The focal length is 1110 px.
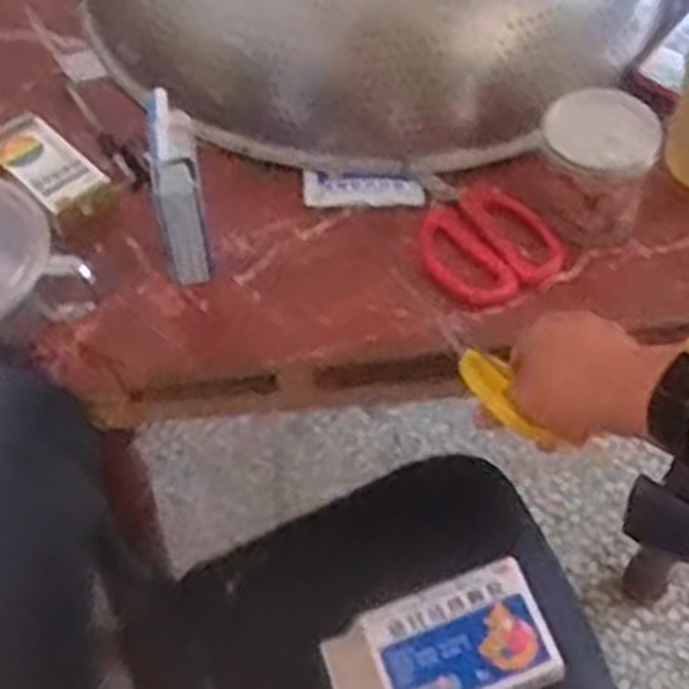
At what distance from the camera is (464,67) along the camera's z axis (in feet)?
2.795

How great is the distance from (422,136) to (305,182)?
3.93 inches

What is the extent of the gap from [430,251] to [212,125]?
21.7 cm

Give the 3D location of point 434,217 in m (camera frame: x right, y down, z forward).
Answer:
(0.069, -0.098, 0.849)

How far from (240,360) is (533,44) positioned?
33.2 cm

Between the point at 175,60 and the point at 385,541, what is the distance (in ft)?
1.425

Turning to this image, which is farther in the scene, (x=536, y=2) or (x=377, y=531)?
(x=377, y=531)

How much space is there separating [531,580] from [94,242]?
0.438m

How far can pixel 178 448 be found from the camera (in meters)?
1.487

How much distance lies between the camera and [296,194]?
886mm

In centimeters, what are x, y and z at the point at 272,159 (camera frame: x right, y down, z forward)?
(-5.8, -15.0, 89.4)

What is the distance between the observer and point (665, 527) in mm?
501

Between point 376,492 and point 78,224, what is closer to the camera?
point 78,224

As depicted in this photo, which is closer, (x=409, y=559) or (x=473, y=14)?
(x=473, y=14)

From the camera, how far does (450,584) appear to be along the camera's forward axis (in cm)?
89.7

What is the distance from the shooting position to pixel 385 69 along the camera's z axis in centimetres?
85.5

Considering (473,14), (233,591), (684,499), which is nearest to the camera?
(684,499)

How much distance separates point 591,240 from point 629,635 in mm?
665

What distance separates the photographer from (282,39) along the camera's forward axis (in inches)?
33.78

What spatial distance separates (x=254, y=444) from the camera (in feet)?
4.884

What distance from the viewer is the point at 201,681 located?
2.893 ft

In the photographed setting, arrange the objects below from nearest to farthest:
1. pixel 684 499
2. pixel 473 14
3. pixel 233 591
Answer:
pixel 684 499
pixel 473 14
pixel 233 591

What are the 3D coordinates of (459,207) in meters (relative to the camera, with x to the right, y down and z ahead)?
(0.089, -0.107, 0.856)
